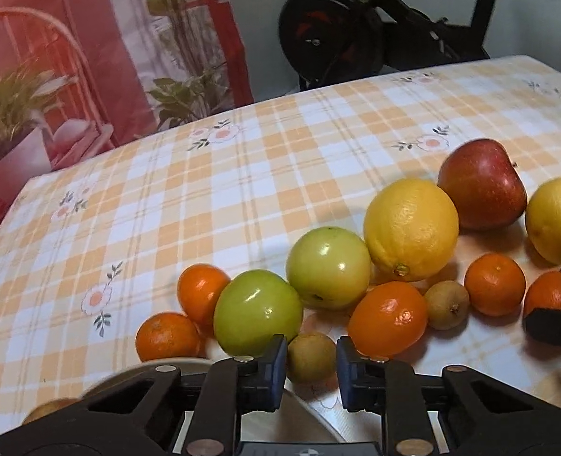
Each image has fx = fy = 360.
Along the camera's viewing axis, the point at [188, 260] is 26.1cm out.
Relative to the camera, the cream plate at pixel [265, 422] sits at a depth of 15.0cm.
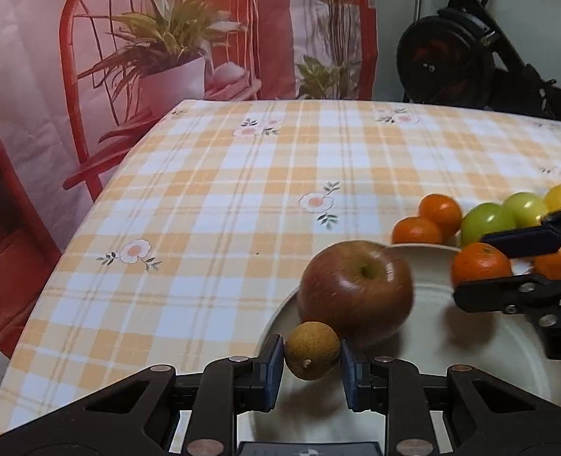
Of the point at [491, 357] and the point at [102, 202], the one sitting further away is the point at [102, 202].
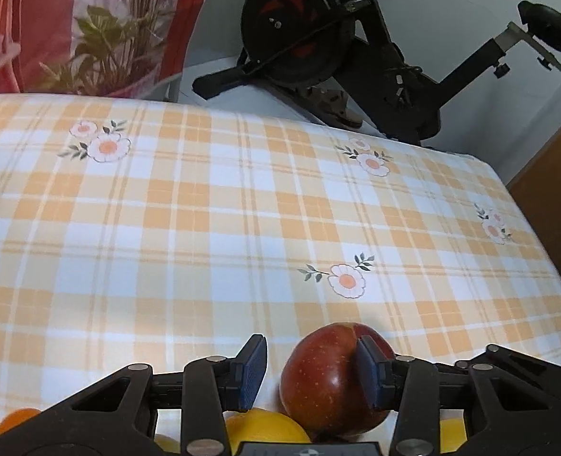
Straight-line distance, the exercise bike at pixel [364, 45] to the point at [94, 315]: 111.8cm.
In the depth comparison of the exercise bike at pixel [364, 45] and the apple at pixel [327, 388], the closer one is the apple.
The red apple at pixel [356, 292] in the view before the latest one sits 16.9cm from the camera.
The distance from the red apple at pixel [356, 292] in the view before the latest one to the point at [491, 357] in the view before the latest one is 10.6cm.
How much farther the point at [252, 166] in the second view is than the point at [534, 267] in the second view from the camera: 15.1cm.
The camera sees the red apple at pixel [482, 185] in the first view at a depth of 18.8cm.
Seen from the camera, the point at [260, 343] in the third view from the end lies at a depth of 16.8cm.
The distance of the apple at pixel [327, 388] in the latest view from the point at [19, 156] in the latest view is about 29.7cm.
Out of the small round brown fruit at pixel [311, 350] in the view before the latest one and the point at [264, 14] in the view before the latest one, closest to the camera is the small round brown fruit at pixel [311, 350] in the view before the latest one.
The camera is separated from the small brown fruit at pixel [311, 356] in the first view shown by 16.1cm.
